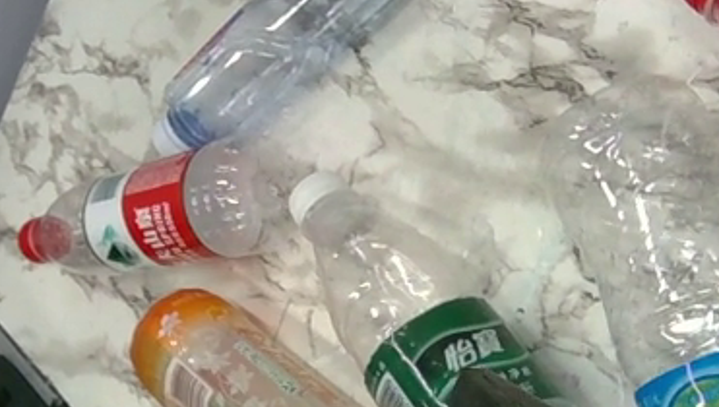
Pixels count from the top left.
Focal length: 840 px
Relative to the camera, point column 578, row 107 sits at a depth of 388 millimetres.
The z-distance from the camera to point column 105, row 35 is 637 millimetres.
From the lens, point column 671, row 123 is about 362 millimetres away.
As the crow flies, point column 427, row 31 to point column 47, row 276 is 342 millimetres.
Along the camera's viewing axis, point column 582, row 28 is 400 millimetres out.
When point column 117, row 357 and point column 427, row 31 are compared by camera distance, the farther is point column 117, row 357.
In camera coordinates, point column 47, row 276 has a depth of 609 millimetres.
